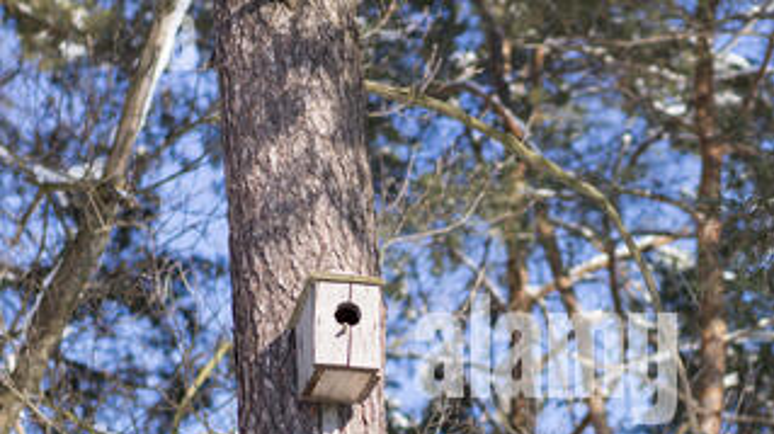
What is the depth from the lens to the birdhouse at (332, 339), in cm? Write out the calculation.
Opposite edges: (337, 274), (337, 404)
Actual span across the view ~ 29.1 cm
Span in pixels = 404 - 274 = 130 px
Focal length ~ 3210 px
Depth = focal length * actual span / span in pixels = 3210 * 29.1 / 130 = 718.5 cm
